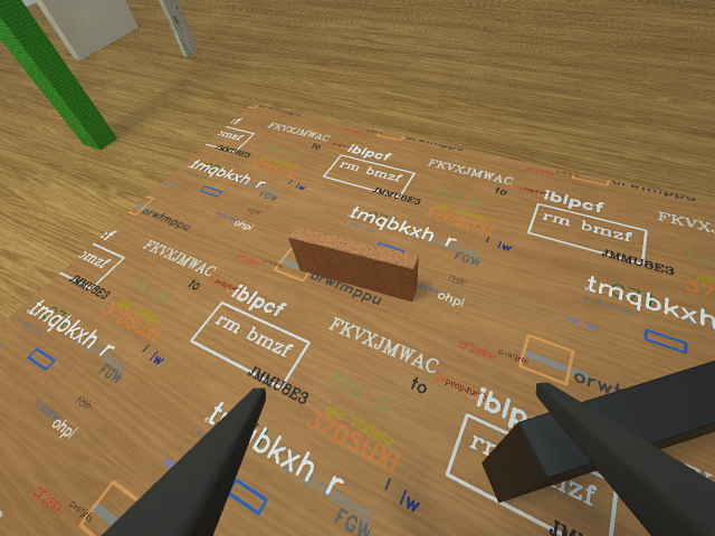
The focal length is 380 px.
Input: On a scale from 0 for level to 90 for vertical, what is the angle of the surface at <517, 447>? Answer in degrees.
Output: 90°
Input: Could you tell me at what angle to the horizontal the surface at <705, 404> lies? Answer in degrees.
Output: 0°
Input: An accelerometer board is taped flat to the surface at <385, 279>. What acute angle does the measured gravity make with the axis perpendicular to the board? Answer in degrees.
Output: 90°
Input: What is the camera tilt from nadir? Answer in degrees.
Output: 37°
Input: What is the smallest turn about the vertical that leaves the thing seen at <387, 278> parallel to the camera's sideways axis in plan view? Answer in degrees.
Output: 22°
